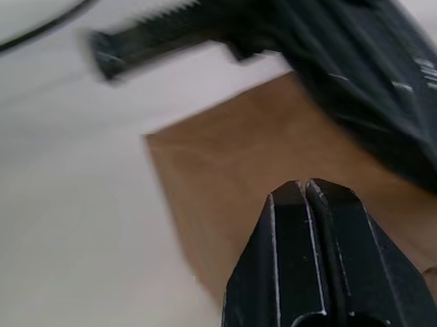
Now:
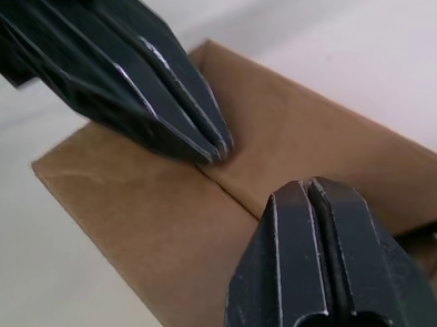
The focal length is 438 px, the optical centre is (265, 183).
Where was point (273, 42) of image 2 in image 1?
hidden
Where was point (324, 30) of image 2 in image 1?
hidden
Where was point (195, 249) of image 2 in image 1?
hidden
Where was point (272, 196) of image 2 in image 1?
on the gripper
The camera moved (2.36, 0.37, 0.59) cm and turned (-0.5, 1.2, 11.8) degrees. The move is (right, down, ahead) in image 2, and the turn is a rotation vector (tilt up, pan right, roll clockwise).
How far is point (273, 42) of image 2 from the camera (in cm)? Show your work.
Match in image 1: hidden, so can't triangulate
Depth ~ 22.4 cm
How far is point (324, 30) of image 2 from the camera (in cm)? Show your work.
Match in image 1: hidden, so can't triangulate
Depth ~ 22.4 cm
